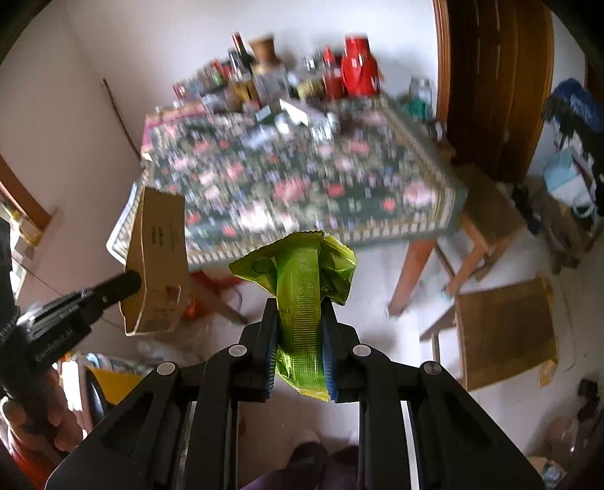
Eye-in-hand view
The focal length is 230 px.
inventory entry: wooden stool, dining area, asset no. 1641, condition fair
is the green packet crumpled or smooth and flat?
crumpled
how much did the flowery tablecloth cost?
i can't tell its price from the photo.
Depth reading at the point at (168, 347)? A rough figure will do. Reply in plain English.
0.79 m.
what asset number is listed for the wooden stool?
the wooden stool is listed as asset no. 1641.
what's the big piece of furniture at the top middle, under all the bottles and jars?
it's a table with a dark floral tablecloth on it.
